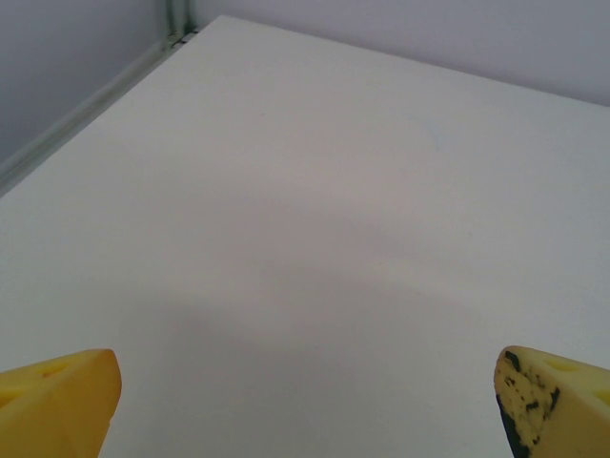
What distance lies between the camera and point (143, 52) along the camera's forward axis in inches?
15.77

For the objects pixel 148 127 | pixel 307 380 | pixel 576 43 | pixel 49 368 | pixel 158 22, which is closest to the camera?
pixel 49 368

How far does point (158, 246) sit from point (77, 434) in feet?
0.492

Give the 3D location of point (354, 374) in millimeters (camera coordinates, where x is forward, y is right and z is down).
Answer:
(182, 26, 71)

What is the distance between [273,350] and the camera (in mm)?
186

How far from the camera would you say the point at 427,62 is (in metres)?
0.407

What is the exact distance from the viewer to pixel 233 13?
0.430 meters

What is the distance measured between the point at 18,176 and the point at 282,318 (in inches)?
8.94

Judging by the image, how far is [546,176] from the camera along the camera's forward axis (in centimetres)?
30.1

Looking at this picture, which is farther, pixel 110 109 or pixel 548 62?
pixel 548 62

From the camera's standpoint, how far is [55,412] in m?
0.071

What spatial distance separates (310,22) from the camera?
408 mm

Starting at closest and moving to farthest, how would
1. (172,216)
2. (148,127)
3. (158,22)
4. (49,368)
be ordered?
(49,368), (172,216), (148,127), (158,22)

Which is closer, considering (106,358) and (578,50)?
(106,358)

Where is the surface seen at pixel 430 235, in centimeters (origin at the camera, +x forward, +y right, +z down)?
(24.6, 8.5, 0.4)

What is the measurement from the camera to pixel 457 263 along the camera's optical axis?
233 mm

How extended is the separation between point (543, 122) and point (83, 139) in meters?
0.404

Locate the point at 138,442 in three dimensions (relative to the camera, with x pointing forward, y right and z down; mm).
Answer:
(154, -68, 89)

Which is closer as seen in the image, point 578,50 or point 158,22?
point 578,50

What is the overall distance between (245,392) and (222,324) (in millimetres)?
36

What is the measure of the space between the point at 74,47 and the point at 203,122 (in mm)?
137

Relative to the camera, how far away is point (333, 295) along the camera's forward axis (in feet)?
0.687

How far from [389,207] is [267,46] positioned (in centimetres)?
24.9
